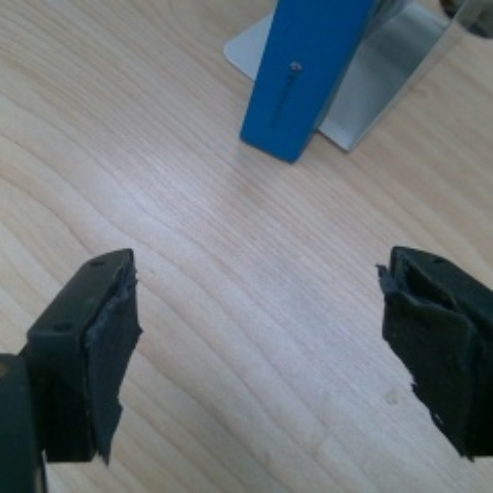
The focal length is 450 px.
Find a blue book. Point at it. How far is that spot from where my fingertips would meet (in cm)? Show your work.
Where the fingertips would meet: at (260, 272), depth ≈ 11.2 cm
Blue book: at (317, 25), depth ≈ 14.5 cm
Forward = object depth − fingertip depth = 14.5 − 11.2 = 3.3 cm
Right of the fingertips ≈ 2.1 cm
Down from the fingertips ≈ -7.8 cm
Total distance = √(forward² + right² + down²) = √(3.3² + 2.1² + (-7.8)²) = 8.7 cm
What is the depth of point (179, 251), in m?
0.174
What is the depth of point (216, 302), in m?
0.167
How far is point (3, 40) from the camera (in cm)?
20.2
